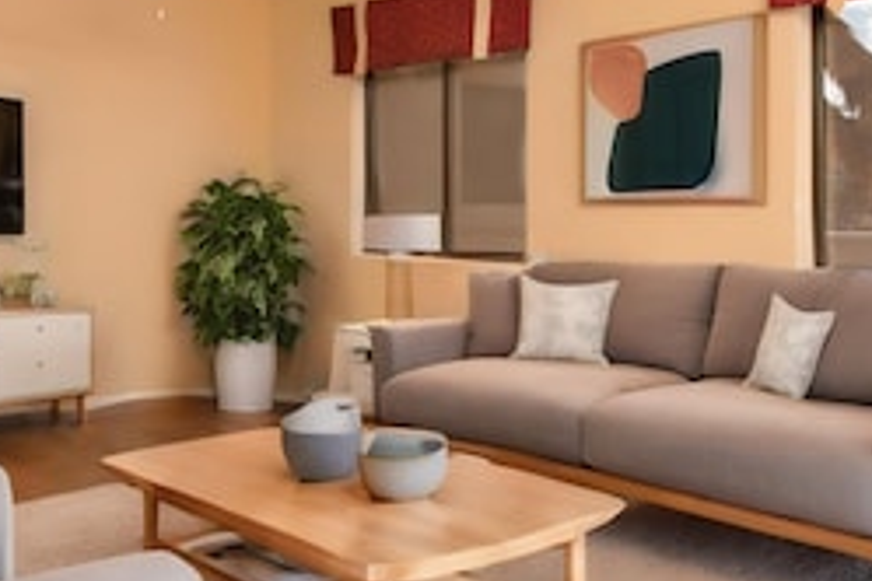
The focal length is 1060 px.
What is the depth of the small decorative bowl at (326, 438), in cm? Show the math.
Opposite edges: (322, 394), (322, 482)
Physical size ≈ 23.7 cm
Size in the image = 482 − 394 = 88 px
Depth = focal length × physical size / size in the image = 1060 × 23.7 / 88 = 285.5 cm
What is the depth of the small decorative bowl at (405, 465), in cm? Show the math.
Opposite edges: (359, 464), (449, 464)
Physical size ≈ 22.5 cm
Size in the image = 449 − 359 = 90 px
Depth = focal length × physical size / size in the image = 1060 × 22.5 / 90 = 265.0 cm
